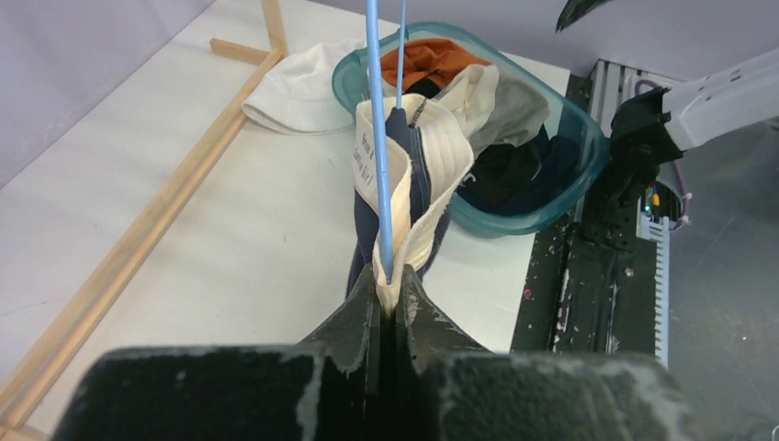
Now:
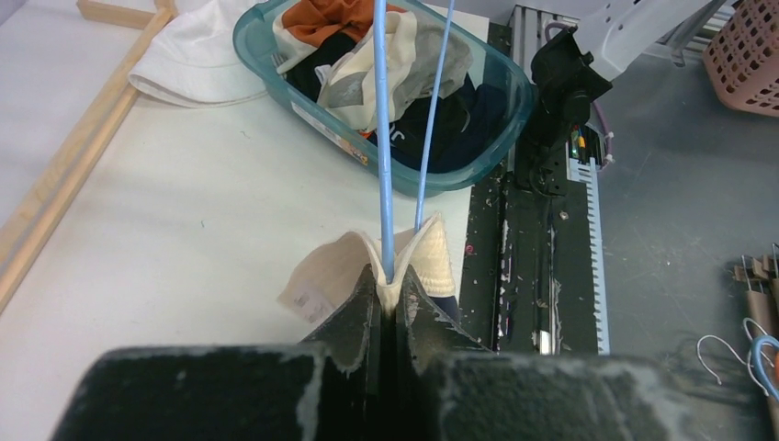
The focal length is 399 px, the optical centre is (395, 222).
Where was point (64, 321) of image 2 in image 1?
[165, 306]
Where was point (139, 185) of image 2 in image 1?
[237, 197]
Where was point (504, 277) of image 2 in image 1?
[560, 325]
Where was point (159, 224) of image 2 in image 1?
[249, 234]
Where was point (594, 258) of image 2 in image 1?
[659, 321]
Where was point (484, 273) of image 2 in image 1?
[540, 319]
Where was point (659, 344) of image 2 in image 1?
[726, 423]
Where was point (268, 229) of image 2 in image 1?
[341, 250]
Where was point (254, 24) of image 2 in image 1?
[351, 66]
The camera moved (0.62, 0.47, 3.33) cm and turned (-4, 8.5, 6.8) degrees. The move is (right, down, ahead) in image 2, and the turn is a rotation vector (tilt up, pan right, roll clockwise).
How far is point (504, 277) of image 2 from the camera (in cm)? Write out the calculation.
Same point in image 1: (560, 325)
Lens distortion: small
Without the rotation = (560, 325) rotated by (4, -8.5, -6.8) degrees = (501, 276)
Disparity in x = 501 - 504 = -3 px, too small to triangulate
Depth ≈ 46.9 cm
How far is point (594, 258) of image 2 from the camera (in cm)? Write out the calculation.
Same point in image 1: (659, 321)
Lens distortion: small
Without the rotation = (659, 321) rotated by (4, -8.5, -6.8) degrees = (586, 260)
Disparity in x = 586 - 594 = -8 px, too small to triangulate
Depth ≈ 49.2 cm
